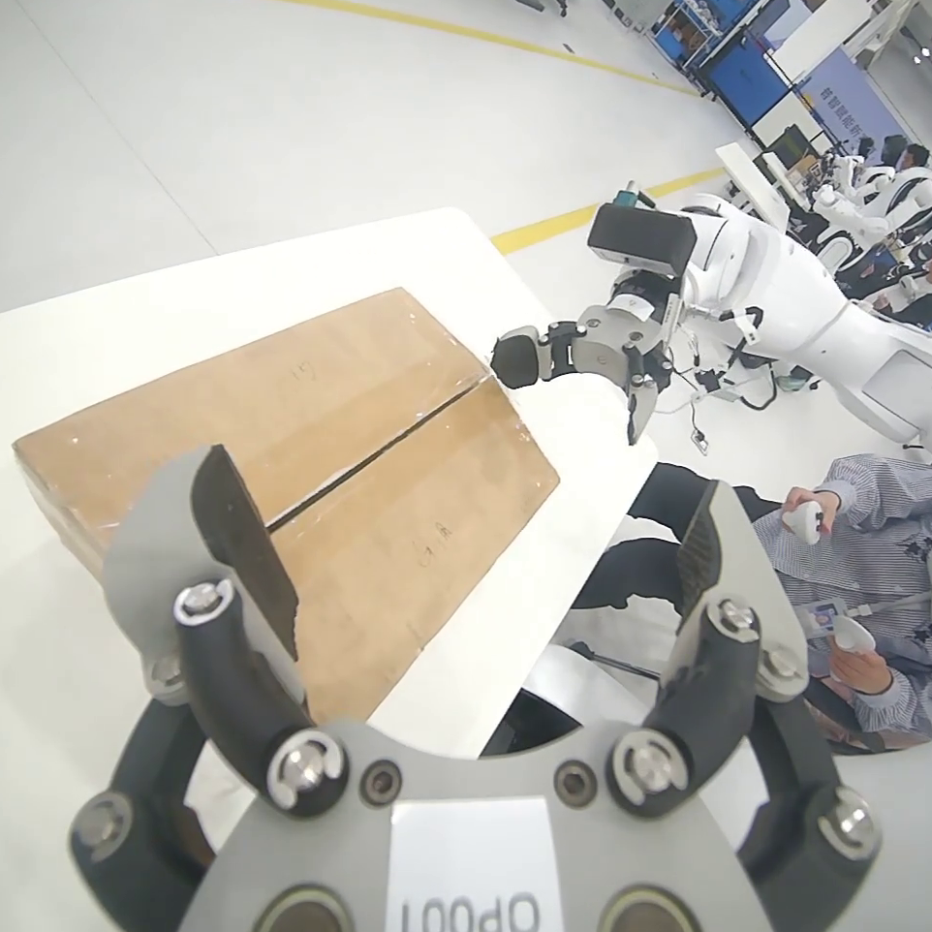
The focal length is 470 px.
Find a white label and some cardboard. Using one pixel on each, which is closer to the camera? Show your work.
White label: pixel (472, 899), depth ≈ 4.8 cm
Cardboard: pixel (390, 466), depth ≈ 34.2 cm
Compare the depths: 4.8 < 34.2
Closer to the camera: white label
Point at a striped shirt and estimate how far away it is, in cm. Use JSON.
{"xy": [890, 562], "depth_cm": 76.0}
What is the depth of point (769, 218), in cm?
245.4
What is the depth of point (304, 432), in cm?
31.6
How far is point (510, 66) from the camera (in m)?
3.060
